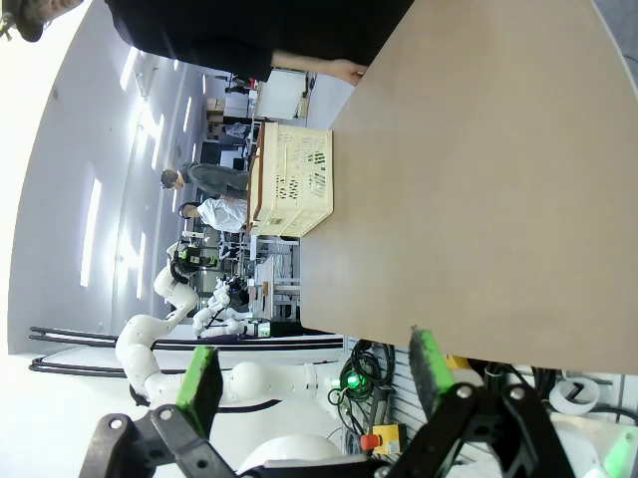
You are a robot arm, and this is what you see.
How far away from the viewer does point (464, 214) sit?
approx. 0.44 m

Depth check: which is nearer the camera, point (561, 53) or point (105, 306)?
point (561, 53)

Camera-to-point (231, 159) range?
approx. 6.28 m

Point (76, 95) vs point (517, 211), which is nearer the lens?
point (517, 211)

Find the real distance, not the image one, between point (231, 159) and point (105, 306).
approx. 3.58 m

